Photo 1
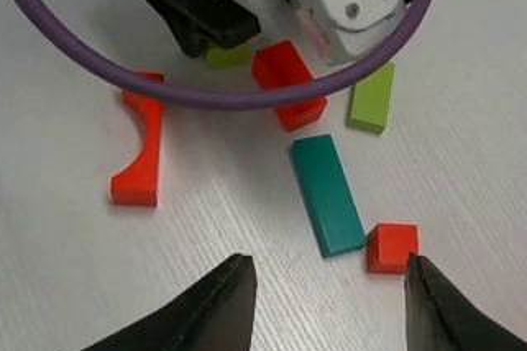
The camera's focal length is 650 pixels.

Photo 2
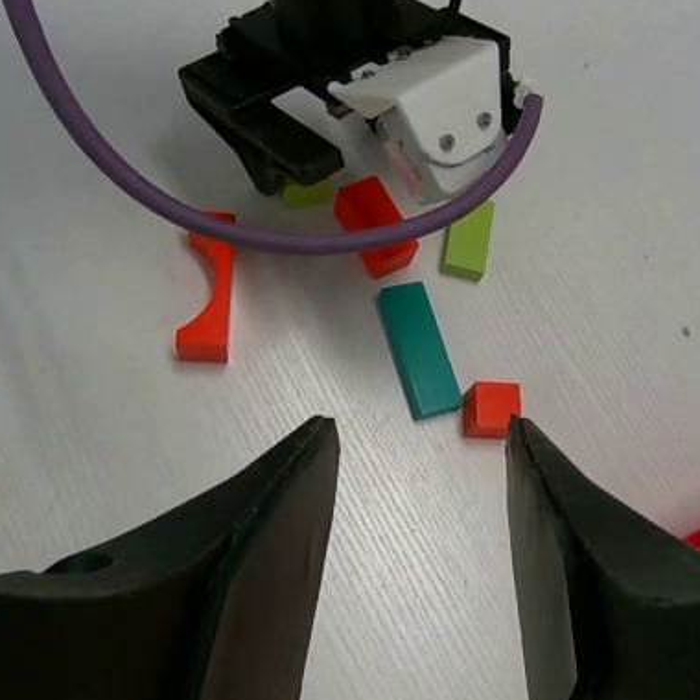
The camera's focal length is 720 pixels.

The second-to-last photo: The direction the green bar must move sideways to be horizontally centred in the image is left.
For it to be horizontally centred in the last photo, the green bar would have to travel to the left.
